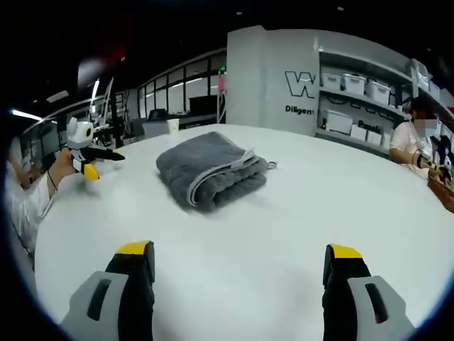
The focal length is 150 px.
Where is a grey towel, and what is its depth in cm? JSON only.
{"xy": [207, 172], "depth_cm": 21.4}
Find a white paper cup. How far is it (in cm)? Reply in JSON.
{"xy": [172, 123], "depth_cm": 76.4}
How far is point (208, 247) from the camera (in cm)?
15.7
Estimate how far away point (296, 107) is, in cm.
219.2
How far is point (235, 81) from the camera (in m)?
2.358
